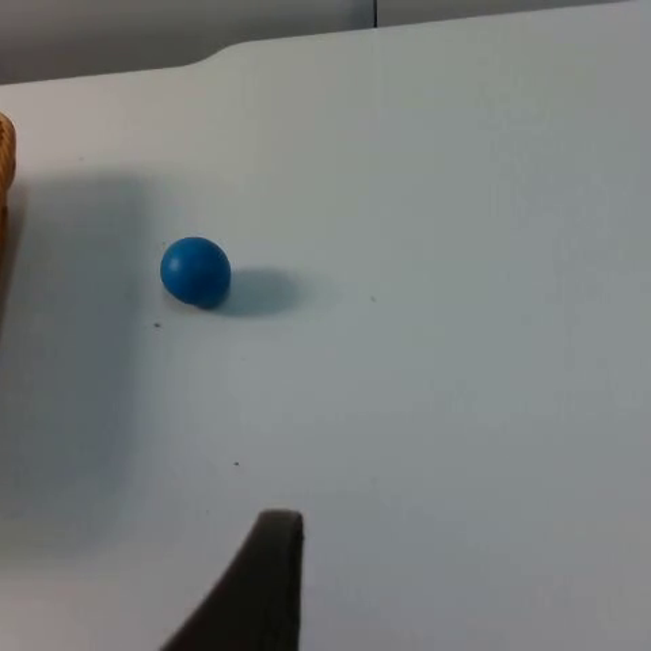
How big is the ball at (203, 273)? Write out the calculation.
True size ≈ 4.2 cm
Edges: (160, 273), (231, 273)
Size in pixels = 231 − 160 = 71 px
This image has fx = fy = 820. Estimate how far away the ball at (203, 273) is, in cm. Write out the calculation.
Distance from the camera = focal length × true size / size in pixels = 820 × 4.2 / 71 = 48.5 cm
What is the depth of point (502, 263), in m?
0.532
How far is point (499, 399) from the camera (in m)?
0.461
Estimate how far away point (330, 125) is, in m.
0.647
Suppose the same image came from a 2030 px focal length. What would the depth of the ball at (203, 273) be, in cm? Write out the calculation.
Distance from the camera = focal length × true size / size in pixels = 2030 × 4.2 / 71 = 120.1 cm
